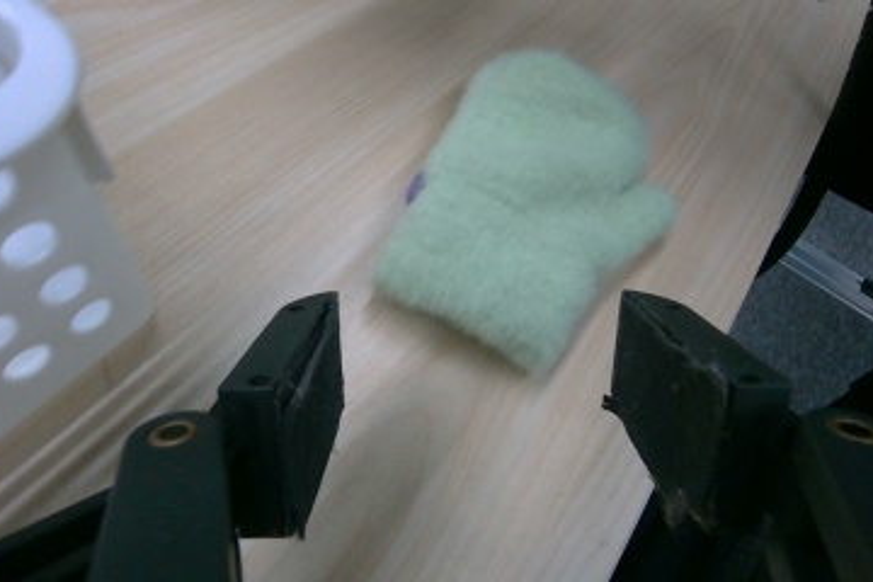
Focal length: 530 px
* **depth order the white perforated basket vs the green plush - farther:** green plush
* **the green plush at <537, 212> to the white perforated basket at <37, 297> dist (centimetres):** 12.9
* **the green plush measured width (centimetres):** 7.5
